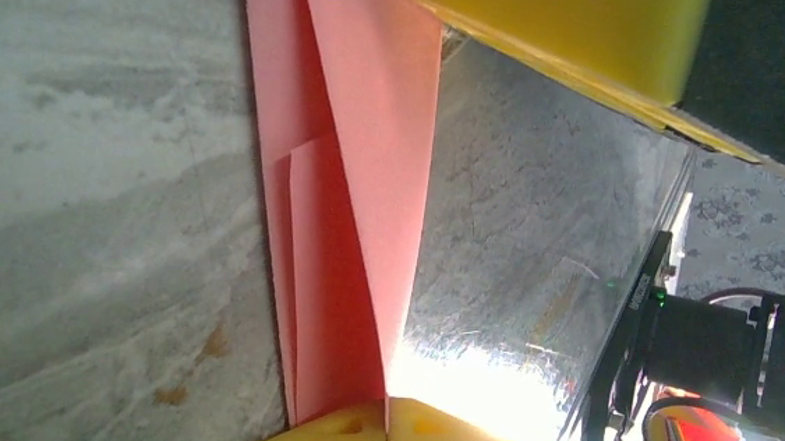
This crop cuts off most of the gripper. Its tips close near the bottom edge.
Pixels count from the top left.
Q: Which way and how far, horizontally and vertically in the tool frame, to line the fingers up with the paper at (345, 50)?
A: 0.6cm left, 6.1cm up
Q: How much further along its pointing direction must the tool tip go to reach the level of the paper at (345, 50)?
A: 1.0cm
